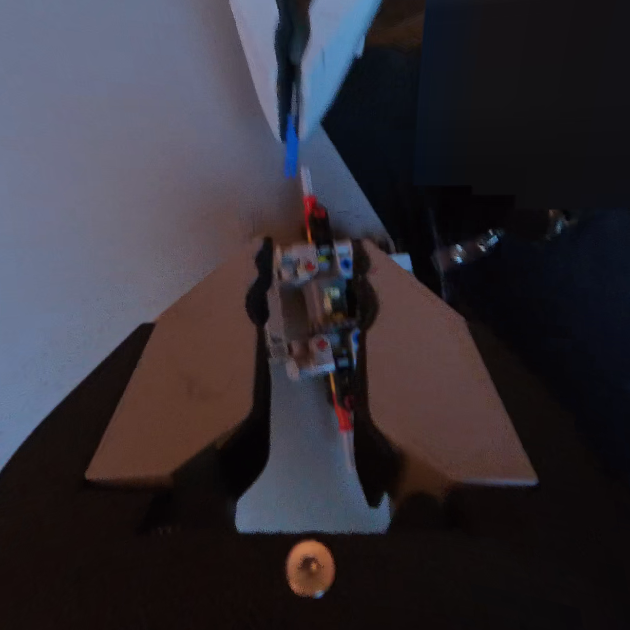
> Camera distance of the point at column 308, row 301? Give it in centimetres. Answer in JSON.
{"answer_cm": 17.5}
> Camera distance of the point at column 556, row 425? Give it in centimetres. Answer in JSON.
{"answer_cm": 7.4}
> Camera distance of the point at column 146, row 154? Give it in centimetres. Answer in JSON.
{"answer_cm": 19.1}
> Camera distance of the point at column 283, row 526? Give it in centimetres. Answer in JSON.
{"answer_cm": 18.5}
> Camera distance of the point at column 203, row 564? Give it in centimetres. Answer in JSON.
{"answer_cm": 5.3}
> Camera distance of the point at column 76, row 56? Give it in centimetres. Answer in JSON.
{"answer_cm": 19.0}
